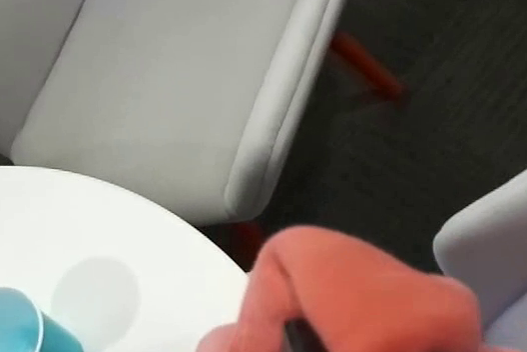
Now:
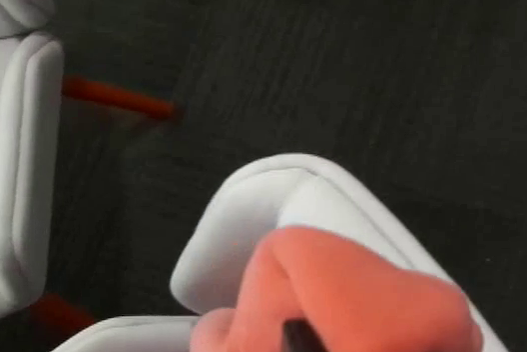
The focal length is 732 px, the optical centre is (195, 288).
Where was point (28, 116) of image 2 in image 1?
[317, 39]
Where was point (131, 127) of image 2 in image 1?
[351, 96]
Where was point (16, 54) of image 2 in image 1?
out of view
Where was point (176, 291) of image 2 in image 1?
[440, 242]
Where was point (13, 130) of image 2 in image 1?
[300, 48]
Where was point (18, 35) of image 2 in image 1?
out of view
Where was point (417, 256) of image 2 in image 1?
out of view
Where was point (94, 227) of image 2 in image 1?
[284, 179]
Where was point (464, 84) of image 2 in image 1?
out of view
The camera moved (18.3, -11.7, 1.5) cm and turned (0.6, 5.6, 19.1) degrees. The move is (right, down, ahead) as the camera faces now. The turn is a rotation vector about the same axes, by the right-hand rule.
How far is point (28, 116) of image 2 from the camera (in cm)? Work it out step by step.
In image 1: (317, 39)
Lens distortion: small
With the camera's turn undone = (317, 39) rotated by (-0.6, -5.6, -19.1) degrees = (160, 35)
Disparity in x = 160 - 28 = 132 px
Pixels from centre = 160 - 195 = -35 px
Depth = (focal length × move right - pixels from centre × move ahead) / disparity = (732 × 18.3 - (-35) × 1.5) / 132 = (13395.6 - (-52.5)) / 132 = 13448.1 / 132 = 101.9 cm
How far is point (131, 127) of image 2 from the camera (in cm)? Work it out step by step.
In image 1: (351, 96)
Lens distortion: small
With the camera's turn undone = (351, 96) rotated by (-0.6, -5.6, -19.1) degrees = (210, 78)
Disparity in x = 210 - 131 = 79 px
Pixels from centre = 210 - 195 = 15 px
Depth = (focal length × move right - pixels from centre × move ahead) / disparity = (732 × 18.3 - 15 × 1.5) / 79 = (13395.6 - 22.5) / 79 = 13373.1 / 79 = 169.3 cm
